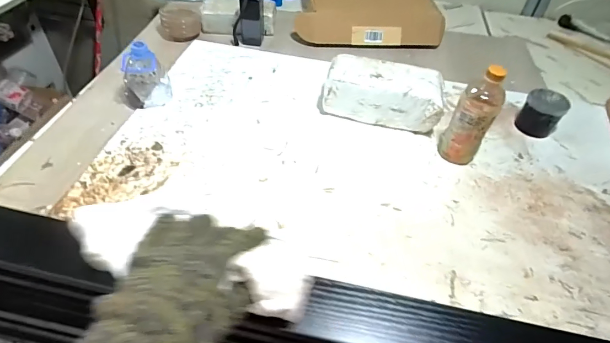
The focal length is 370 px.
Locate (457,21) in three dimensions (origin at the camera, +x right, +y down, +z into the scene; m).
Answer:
(0.535, -0.527, 1.314)

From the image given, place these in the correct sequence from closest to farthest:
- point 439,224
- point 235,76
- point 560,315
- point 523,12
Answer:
point 560,315 → point 439,224 → point 235,76 → point 523,12

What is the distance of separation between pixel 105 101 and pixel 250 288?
709 mm

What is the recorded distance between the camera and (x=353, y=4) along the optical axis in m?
1.018

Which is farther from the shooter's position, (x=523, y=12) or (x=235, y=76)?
(x=523, y=12)

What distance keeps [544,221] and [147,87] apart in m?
0.843

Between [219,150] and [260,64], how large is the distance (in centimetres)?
33.1

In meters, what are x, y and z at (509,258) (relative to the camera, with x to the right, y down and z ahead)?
(0.330, 0.140, 0.603)

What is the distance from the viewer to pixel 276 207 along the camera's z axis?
0.647 metres

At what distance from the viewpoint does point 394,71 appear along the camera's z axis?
0.772 metres

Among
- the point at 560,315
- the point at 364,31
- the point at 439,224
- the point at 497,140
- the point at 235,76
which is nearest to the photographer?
the point at 560,315

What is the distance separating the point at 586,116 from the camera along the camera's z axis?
0.930 metres

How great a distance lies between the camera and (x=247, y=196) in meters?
0.659

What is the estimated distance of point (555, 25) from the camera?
133.2 cm

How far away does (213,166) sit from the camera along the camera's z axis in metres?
0.706

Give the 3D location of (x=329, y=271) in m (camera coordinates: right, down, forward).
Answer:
(0.037, 0.151, 0.570)

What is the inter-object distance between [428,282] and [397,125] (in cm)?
35.8

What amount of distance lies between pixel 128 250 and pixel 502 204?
0.620 m

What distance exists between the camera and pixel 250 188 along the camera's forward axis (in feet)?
2.209

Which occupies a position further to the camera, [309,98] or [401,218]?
[309,98]

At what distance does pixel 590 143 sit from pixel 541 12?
0.710 metres

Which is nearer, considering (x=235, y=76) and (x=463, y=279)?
(x=463, y=279)

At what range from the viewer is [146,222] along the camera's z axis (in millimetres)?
351
